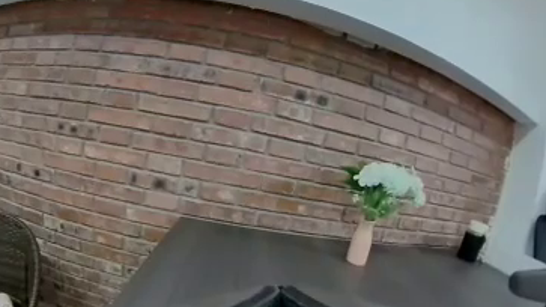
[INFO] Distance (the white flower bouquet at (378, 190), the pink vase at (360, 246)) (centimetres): 18
